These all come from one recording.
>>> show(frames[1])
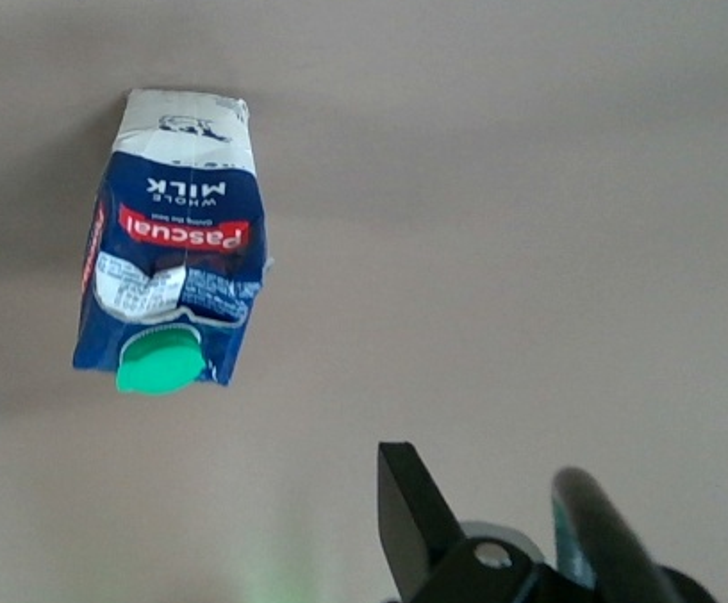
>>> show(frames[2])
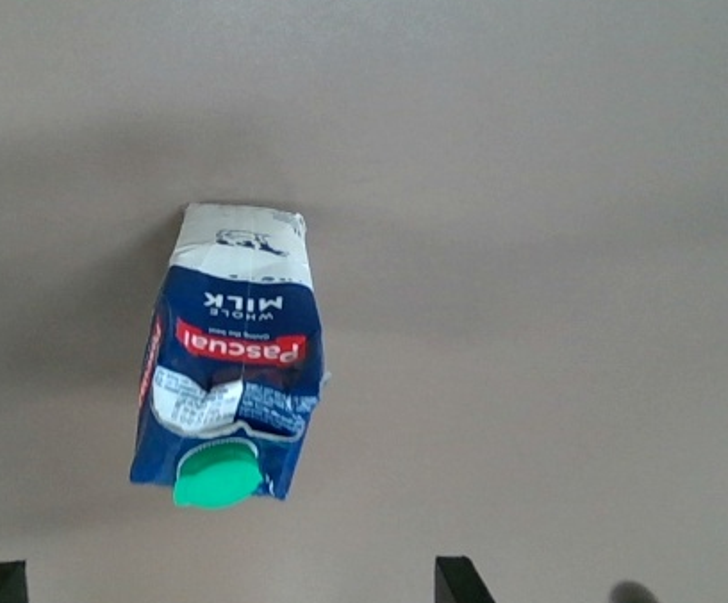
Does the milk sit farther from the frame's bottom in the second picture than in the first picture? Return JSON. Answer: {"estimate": "no"}
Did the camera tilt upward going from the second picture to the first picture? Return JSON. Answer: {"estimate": "no"}
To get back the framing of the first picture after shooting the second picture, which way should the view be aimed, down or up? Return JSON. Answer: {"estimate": "down"}
